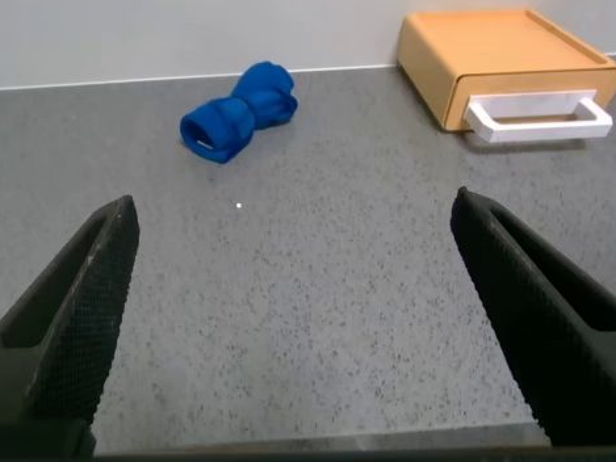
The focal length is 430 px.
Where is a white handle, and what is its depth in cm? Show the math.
Pixel: (522, 105)
Edges: (466, 119), (606, 113)
Size in pixels = √((606 - 466)² + (119 - 113)²) = 140 px
Real size ≈ 15.2 cm
Depth = focal length · real size / size in pixels = 430 · 15.2 / 140 = 46.7 cm
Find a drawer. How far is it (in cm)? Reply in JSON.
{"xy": [477, 55], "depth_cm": 53.0}
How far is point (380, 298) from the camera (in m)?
0.356
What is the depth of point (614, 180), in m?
0.455
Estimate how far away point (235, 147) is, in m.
0.508
